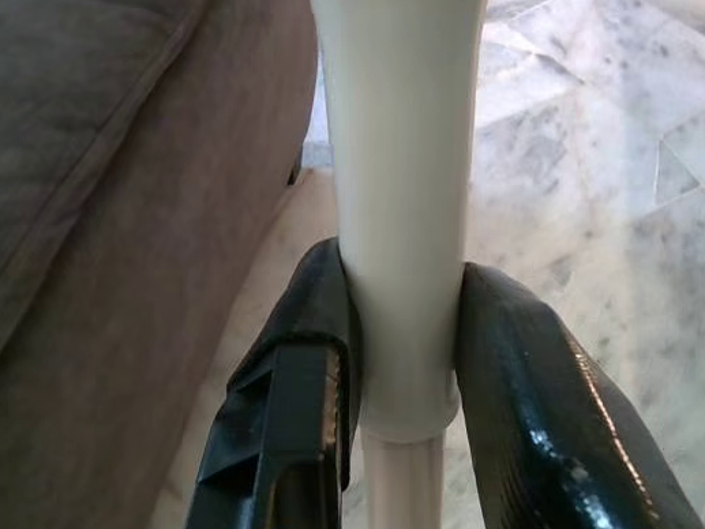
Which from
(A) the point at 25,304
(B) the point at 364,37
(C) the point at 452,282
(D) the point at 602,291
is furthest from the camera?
(D) the point at 602,291

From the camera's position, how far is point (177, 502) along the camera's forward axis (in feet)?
2.37

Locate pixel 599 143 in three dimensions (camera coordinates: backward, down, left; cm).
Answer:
(-99.8, -22.3, -45.8)

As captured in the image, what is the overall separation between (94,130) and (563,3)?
3.989ft

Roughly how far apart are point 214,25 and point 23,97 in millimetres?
219

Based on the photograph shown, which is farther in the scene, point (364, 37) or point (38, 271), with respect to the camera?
point (38, 271)

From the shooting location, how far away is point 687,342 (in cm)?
77.0

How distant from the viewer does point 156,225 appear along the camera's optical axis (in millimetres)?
480

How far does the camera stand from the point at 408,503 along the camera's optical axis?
0.402ft

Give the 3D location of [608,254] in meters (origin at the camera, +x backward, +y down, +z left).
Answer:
(-0.865, -0.015, -0.411)

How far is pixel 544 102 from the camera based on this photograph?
3.523 feet

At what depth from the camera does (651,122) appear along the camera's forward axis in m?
1.01

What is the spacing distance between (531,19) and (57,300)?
1207mm

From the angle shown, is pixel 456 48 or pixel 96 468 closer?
pixel 456 48

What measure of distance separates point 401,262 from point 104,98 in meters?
0.39

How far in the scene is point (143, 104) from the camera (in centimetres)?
45.4

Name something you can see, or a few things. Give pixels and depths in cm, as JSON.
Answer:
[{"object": "cream broom handle", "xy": [398, 198], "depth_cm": 7.7}]

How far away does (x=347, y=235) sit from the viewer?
0.08 meters
